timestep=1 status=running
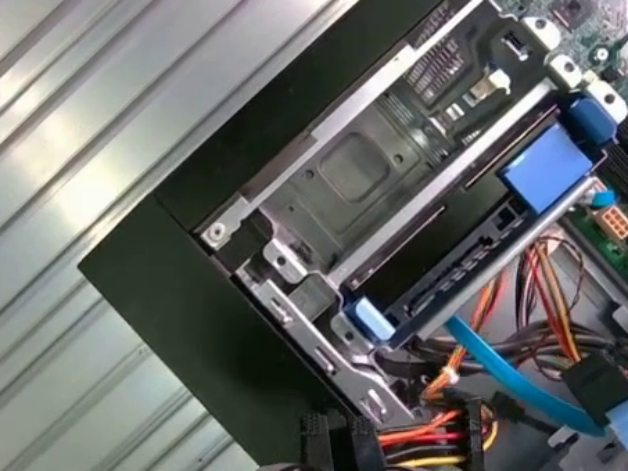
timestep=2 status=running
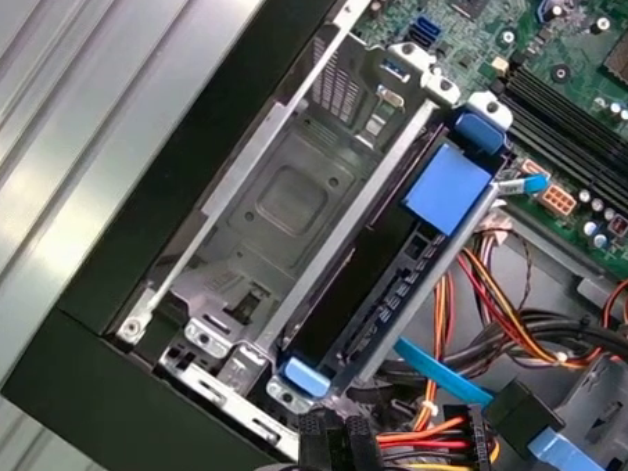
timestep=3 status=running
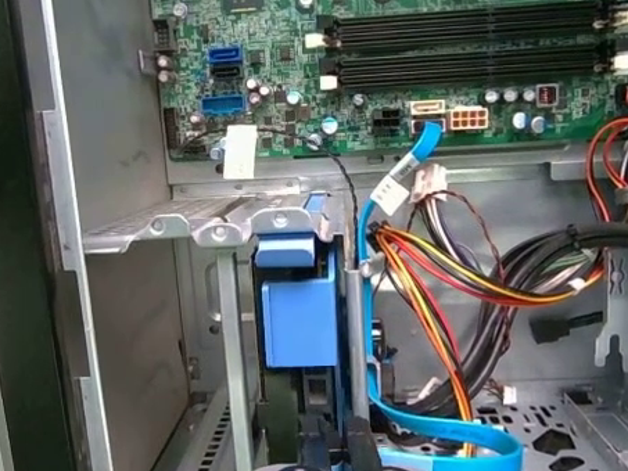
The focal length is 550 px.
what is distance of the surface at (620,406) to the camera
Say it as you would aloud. Thirty-one centimetres
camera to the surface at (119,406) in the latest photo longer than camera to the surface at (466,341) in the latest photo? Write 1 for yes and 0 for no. 0
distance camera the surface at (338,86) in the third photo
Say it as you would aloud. Twenty-eight centimetres
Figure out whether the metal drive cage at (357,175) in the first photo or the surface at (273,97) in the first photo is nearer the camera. The surface at (273,97) in the first photo
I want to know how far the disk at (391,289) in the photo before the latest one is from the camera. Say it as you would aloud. Twenty centimetres
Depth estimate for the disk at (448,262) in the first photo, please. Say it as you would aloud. Twenty centimetres
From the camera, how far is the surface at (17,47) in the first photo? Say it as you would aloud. Thirty-five centimetres
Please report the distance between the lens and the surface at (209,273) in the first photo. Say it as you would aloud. Eighteen centimetres
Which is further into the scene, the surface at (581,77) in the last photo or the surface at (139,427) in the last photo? The surface at (581,77) in the last photo
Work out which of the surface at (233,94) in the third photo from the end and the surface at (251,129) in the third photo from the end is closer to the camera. The surface at (251,129) in the third photo from the end
